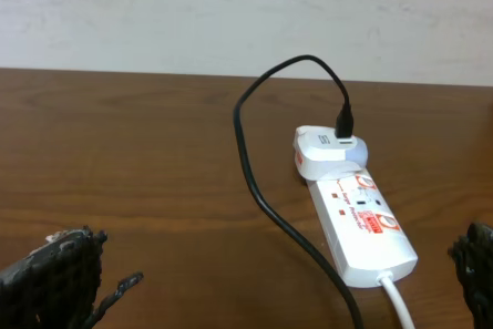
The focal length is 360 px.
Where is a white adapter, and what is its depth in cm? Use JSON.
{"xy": [375, 254], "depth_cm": 28.3}
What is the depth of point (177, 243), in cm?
30.5
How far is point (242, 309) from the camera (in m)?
0.258
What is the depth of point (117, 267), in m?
0.278
